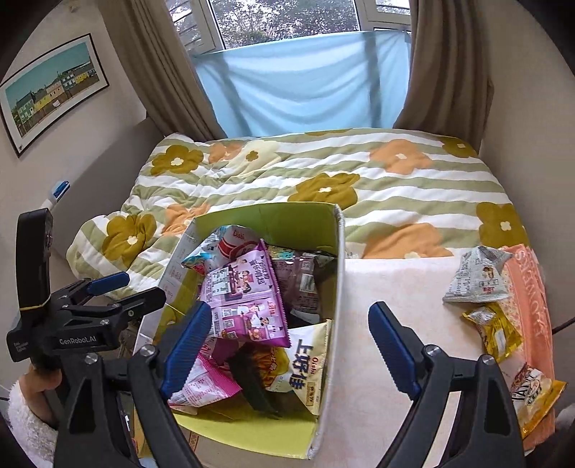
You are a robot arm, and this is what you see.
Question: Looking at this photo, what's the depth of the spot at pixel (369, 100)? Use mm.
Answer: 1073

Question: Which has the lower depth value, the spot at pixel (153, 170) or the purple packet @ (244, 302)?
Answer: purple packet @ (244, 302)

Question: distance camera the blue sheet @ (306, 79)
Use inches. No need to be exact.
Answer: 41

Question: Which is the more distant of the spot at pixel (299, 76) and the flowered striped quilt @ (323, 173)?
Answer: spot at pixel (299, 76)

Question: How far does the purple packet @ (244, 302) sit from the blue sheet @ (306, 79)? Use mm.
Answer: 1318

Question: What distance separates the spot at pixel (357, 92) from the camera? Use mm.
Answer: 1049

